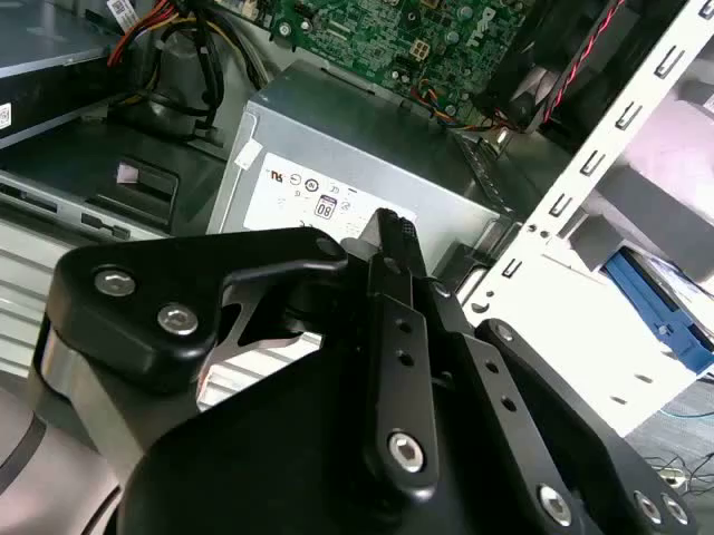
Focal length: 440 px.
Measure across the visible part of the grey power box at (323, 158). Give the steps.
Actual size ≈ 13.2 cm
Edges: (235, 143), (482, 187)
Size in pixels = sqrt((482 - 235)^2 + (187 - 143)^2) = 251 px
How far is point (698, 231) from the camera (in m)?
0.268
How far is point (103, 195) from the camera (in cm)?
22.0
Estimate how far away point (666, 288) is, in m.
0.314
